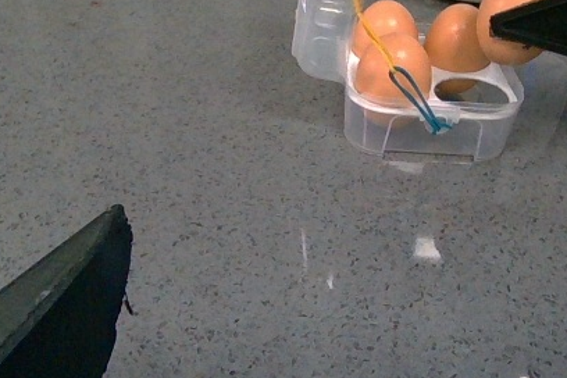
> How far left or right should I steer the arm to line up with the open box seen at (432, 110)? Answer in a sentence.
The lateral move that lines the hand up with the open box seen at (432, 110) is 5.9 cm to the right.
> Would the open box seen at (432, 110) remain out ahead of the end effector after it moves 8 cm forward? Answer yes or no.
Yes
